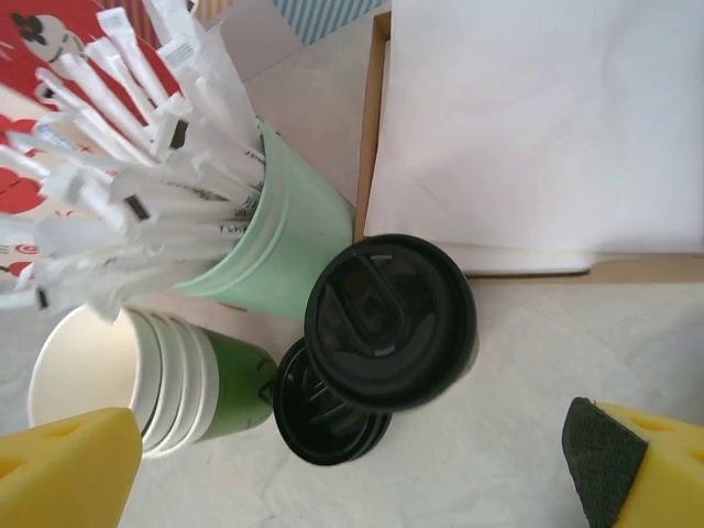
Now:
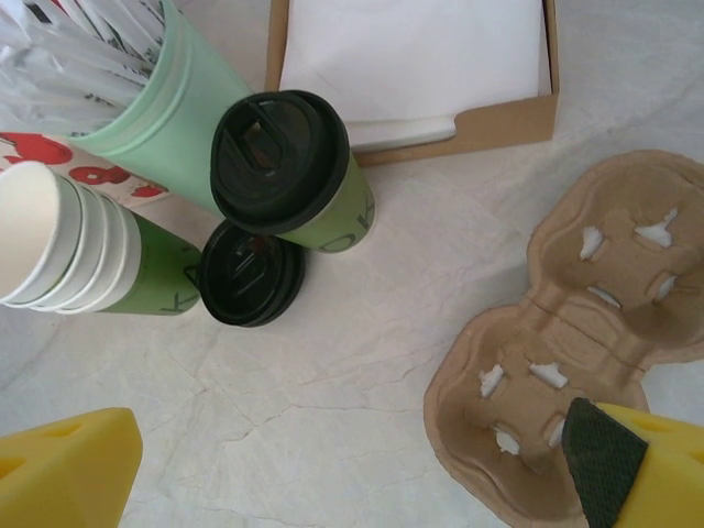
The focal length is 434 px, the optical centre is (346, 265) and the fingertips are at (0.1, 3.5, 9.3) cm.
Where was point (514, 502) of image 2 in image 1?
out of view
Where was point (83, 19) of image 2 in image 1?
[183, 193]
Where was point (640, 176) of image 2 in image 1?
out of view
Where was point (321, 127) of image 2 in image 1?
[449, 300]
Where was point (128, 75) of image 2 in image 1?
[222, 235]
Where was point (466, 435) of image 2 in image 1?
out of view
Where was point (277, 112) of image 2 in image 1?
[391, 270]
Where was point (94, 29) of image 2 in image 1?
[192, 197]
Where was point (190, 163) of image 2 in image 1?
[281, 292]
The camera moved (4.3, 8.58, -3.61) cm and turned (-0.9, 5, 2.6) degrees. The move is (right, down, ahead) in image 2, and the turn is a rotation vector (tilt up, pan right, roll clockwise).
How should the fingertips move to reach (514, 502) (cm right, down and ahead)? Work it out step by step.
In image 1: out of view, so can't triangulate
Estimated depth ≈ 22.9 cm
Right of the camera ≈ 8.9 cm
Down from the camera ≈ 12.7 cm
Offset = (right, down, depth) - fingertips = (8.9, 12.7, 22.9) - (0.1, 3.5, 9.3) = (8.8, 9.2, 13.6) cm
Between the fingers? no
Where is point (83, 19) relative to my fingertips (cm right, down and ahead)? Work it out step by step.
In image 1: (183, 193)
Lens distortion: small
With the camera's turn undone = (183, 193) rotated by (0.9, -5, -2.6) degrees = (134, 192)
Disparity in y = 192 - 19 = 173 px
Pixels from centre = 192 - 265 = -73 px
Depth = (focal length * move down - pixels from centre * move ahead) / disparity = (434 * 8.58 - (-73) * (-3.61)) / 173 = (3723.72 - 263.53) / 173 = 3460.19 / 173 = 20.0 cm
Right of the camera ≈ -12.3 cm
Down from the camera ≈ -11.5 cm
Offset = (right, down, depth) - fingertips = (-12.3, -11.5, 20.0) - (0.1, 3.5, 9.3) = (-12.4, -15.0, 10.7) cm
Between the fingers? no
